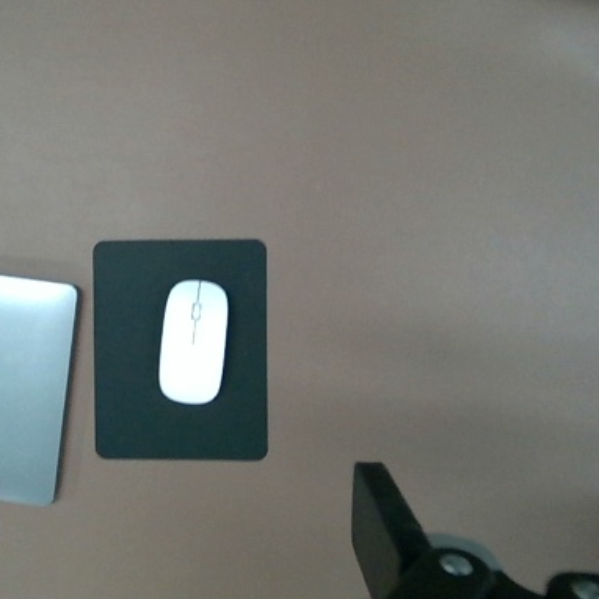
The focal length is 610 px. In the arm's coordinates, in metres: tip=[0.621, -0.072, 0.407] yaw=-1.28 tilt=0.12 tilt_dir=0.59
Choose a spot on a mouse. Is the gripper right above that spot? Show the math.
Mouse: pixel (195, 323)
Spot straight below the gripper: (217, 342)
Gap right in the image ≈ -0.020 m
Gap up in the image ≈ 0.017 m
Image right, in the arm's axes = (cos(yaw), sin(yaw)) = (cos(-1.28), sin(-1.28)) = (0.287, -0.958)
Image up, in the arm's axes = (-sin(yaw), cos(yaw)) = (0.958, 0.287)
Move = gap right · image right + gap up · image up = -0.020 · (0.287, -0.958) + 0.017 · (0.958, 0.287) = (0.011, 0.024) m
Target = tip + move = (0.621, -0.072) + (0.011, 0.024) = (0.632, -0.048) m
Length of the move = √(0.011² + 0.024²) = 0.026 m
Lined up (within 0.02 m)? 0.026 ≥ 0.02, so no
